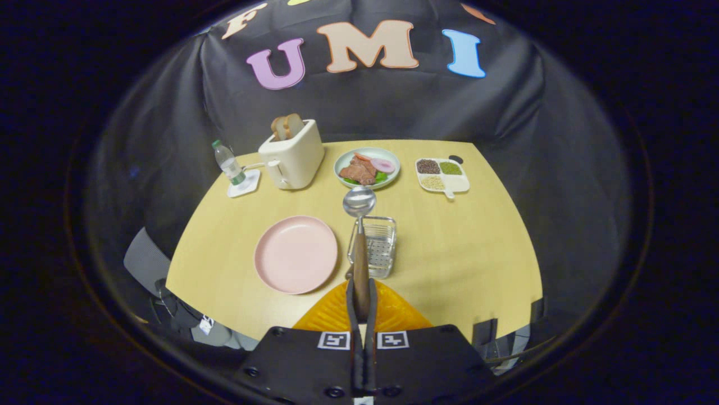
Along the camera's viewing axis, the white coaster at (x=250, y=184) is 59 cm out.
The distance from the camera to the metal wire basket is 38 cm.
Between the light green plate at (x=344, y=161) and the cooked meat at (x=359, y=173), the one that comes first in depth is the cooked meat.
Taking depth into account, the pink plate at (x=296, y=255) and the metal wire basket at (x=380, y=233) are 20 cm apart.
